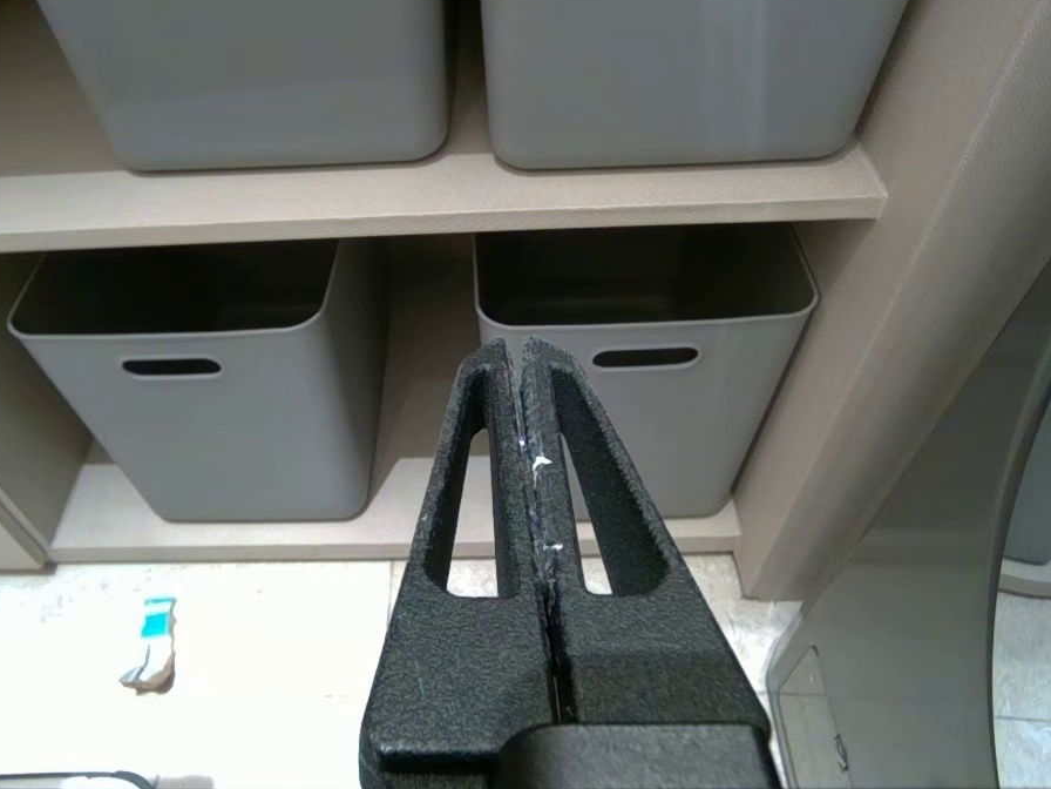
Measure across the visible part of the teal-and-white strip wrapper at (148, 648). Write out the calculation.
Real size ≈ 9.9 cm
Edge pixels: (146, 692), (151, 597)
Size in pixels = √((151 - 146)² + (692 - 597)²) = 95 px
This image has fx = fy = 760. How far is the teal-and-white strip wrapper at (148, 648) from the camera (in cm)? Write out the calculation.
Depth = focal length · real size / size in pixels = 760 · 9.9 / 95 = 79.2 cm
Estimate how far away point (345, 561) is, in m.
0.82
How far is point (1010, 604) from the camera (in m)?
0.36
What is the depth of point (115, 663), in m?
0.76
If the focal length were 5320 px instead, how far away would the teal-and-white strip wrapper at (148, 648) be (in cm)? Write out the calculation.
Depth = focal length · real size / size in pixels = 5320 · 9.9 / 95 = 554.4 cm
